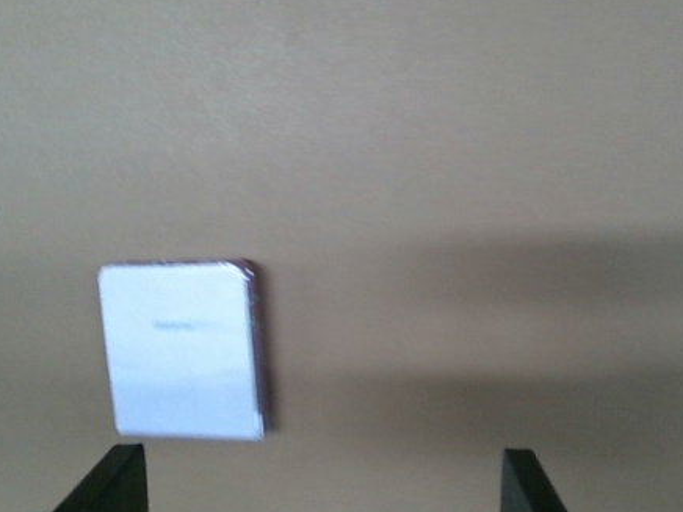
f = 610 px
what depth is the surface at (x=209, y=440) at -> I'd say 12 in.
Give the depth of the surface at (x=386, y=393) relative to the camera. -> 12 in, roughly.
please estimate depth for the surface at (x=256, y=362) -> The surface at (x=256, y=362) sits about 11 in away.
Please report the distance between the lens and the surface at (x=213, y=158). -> Looks like 11 in.
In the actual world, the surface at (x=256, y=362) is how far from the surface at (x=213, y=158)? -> Best guess: 4 in.
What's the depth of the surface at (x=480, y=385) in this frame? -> Around 11 in.
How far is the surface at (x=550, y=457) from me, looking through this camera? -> 11 in or so.
